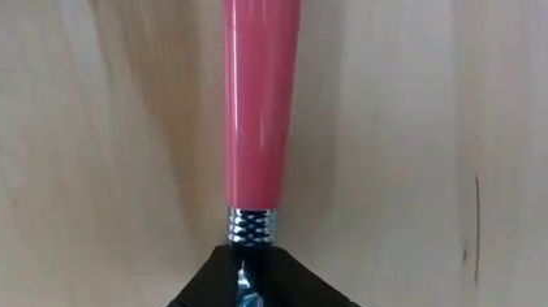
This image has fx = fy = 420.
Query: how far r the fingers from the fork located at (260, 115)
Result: 0.041 m
